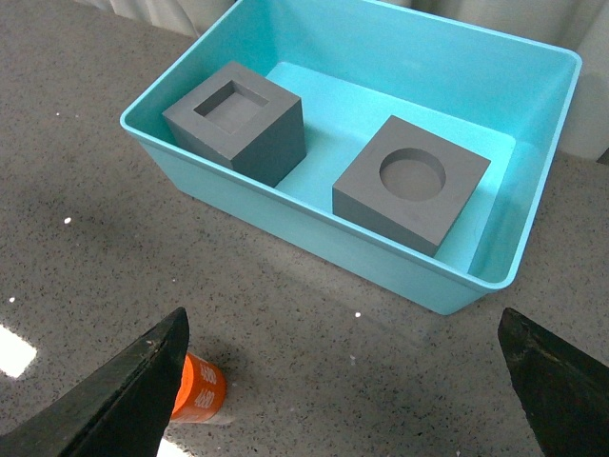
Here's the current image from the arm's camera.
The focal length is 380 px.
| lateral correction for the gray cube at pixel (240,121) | 2.7 in to the left |
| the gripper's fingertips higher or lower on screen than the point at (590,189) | lower |
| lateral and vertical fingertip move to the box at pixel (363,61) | 2.2 in to the right; 1.0 in up |
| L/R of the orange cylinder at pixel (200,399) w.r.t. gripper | left |
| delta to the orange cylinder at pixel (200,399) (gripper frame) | 3.0 in to the left; 5.9 in down; 3.3 in forward |
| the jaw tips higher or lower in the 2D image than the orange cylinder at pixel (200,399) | higher |
